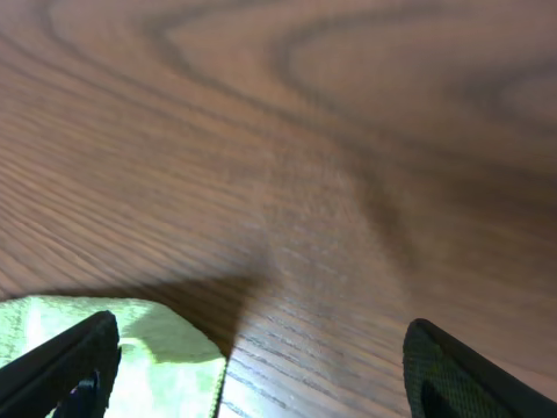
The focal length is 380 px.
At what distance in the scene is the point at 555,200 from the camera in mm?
167

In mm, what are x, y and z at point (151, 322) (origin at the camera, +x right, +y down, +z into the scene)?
(-63, 56, 182)

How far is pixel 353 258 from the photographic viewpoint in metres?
0.186

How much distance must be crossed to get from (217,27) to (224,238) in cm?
13.1

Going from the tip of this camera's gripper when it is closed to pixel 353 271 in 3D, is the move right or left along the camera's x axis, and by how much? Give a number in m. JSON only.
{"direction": "right", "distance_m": 0.041}

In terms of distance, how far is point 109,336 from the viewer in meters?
0.089

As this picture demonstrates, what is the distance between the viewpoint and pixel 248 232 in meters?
0.203

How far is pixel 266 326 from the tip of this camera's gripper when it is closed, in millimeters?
100

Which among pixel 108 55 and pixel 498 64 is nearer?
pixel 498 64

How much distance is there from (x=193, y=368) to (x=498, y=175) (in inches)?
6.88

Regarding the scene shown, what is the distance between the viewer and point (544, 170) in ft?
0.558

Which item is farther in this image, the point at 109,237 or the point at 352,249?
the point at 109,237

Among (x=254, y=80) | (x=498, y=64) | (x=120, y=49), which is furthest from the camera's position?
(x=120, y=49)

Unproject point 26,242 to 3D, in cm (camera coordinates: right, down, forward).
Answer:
(-17.1, 2.2, 24.5)

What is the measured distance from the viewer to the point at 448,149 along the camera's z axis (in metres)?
0.182

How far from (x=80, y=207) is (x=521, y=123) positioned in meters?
0.249

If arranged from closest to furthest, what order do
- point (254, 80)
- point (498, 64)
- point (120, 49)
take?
point (498, 64)
point (254, 80)
point (120, 49)

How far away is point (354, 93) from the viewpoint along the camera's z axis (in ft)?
0.653

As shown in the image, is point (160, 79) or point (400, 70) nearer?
point (400, 70)

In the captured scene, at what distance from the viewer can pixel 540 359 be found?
6.27 inches

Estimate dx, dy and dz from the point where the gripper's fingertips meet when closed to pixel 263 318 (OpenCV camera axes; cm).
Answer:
(-0.3, 2.2, 9.8)

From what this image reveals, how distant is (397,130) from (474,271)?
2.94 inches

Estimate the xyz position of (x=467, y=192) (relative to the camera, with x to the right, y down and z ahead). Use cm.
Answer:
(8.7, -0.8, 17.7)

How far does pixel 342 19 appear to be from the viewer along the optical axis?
0.208m

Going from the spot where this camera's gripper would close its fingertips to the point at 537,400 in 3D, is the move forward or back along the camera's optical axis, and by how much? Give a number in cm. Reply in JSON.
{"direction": "back", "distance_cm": 3.4}

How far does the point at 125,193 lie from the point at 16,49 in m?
0.165

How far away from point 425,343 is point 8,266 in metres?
0.269
